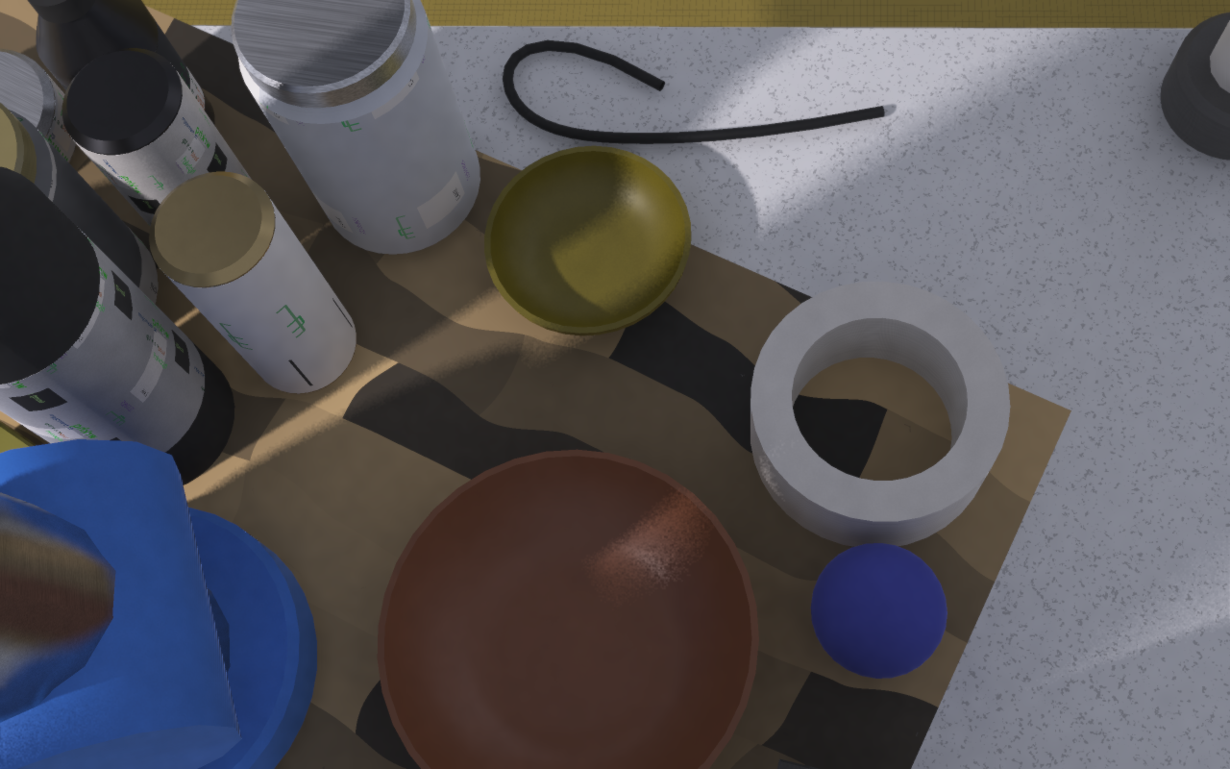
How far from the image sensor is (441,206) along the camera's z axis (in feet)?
2.16

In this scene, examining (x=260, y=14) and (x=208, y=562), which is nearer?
(x=260, y=14)

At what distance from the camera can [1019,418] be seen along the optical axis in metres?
0.63

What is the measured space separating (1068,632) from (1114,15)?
1.29m

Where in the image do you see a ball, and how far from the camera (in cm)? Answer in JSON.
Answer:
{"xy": [878, 610], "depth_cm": 54.8}

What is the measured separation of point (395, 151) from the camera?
59.9cm

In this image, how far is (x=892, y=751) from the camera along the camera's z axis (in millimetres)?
582

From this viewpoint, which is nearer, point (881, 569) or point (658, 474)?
point (881, 569)

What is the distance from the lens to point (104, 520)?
0.50 meters

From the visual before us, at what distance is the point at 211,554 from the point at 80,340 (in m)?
0.13

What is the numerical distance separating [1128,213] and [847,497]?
22.0 centimetres

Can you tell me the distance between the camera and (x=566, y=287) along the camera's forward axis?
2.196ft

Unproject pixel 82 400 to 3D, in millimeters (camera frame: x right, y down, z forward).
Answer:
(-217, 6, 547)

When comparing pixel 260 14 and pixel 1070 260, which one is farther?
pixel 1070 260

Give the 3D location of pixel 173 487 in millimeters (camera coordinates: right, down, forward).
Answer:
(-179, 42, 544)

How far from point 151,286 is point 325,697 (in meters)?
0.23

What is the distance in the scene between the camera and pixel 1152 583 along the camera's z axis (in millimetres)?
598

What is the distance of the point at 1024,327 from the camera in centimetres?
64.5
